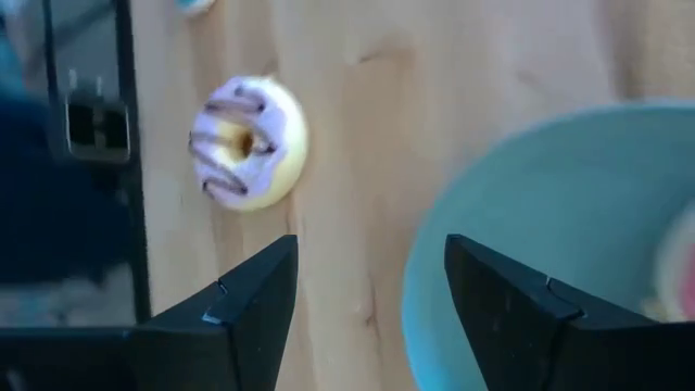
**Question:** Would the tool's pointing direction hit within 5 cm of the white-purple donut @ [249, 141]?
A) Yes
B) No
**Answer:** B

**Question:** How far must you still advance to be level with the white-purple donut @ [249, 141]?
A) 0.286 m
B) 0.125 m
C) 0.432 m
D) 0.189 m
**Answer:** B

